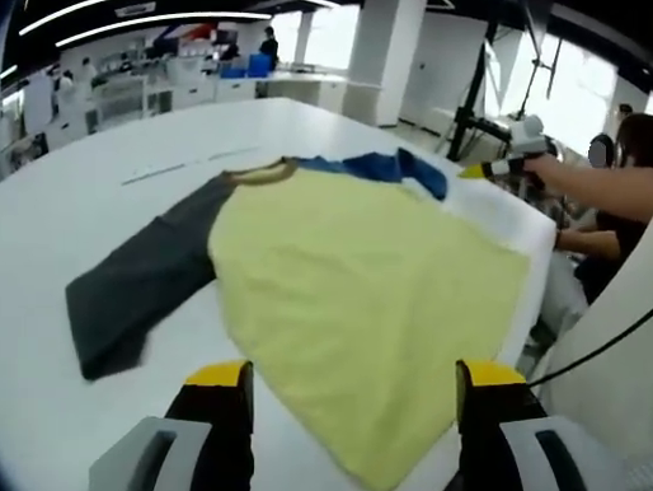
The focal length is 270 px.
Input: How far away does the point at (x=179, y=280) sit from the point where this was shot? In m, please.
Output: 0.235 m
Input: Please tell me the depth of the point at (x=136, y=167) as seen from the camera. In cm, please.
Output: 42.9 cm
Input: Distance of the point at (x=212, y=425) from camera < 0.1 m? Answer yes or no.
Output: yes
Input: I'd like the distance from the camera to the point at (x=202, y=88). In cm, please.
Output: 187.3 cm
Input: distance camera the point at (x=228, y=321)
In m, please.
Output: 0.213 m
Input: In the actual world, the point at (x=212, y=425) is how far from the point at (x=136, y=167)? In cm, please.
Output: 54.8 cm
